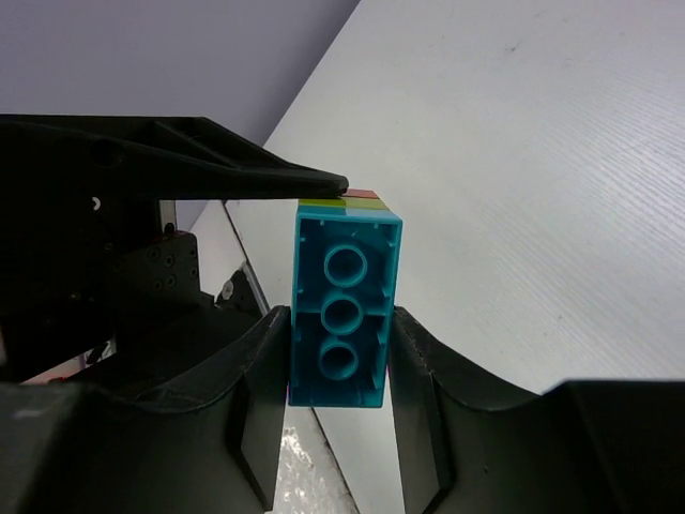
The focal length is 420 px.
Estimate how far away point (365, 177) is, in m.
0.508
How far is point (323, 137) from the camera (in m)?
0.588
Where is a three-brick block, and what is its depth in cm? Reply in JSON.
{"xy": [348, 236], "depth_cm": 12.6}
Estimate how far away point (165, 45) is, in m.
0.581
